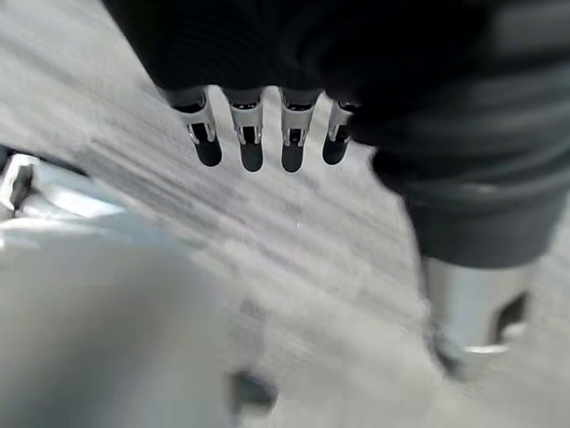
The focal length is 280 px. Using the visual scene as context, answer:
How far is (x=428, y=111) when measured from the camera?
0.049m

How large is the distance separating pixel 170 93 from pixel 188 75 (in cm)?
3.0

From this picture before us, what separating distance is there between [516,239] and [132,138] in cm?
67.4

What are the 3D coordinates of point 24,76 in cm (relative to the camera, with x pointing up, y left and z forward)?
(31.4, 54.6, 56.1)

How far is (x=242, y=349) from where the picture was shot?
1.990ft

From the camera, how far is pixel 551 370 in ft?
2.253

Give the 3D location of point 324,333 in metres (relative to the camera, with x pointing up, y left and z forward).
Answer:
(-0.234, -0.075, 0.625)

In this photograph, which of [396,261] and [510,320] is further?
[396,261]

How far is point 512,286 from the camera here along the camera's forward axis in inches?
2.83

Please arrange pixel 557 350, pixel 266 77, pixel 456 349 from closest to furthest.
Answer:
pixel 266 77 → pixel 456 349 → pixel 557 350

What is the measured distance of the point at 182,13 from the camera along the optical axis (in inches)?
2.04

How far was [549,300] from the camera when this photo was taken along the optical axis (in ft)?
2.234

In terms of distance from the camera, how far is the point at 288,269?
615mm

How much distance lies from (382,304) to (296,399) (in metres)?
0.286

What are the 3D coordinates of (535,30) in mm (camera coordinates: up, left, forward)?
(26, -31, 35)

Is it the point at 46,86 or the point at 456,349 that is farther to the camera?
the point at 46,86

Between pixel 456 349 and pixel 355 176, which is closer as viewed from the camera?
pixel 456 349

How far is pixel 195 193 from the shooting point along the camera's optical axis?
0.594 m

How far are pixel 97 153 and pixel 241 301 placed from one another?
0.430 meters

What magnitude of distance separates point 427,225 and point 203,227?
0.573 metres

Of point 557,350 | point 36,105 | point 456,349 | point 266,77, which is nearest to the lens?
point 266,77

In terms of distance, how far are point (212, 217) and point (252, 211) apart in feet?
0.283

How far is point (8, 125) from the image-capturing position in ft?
1.835
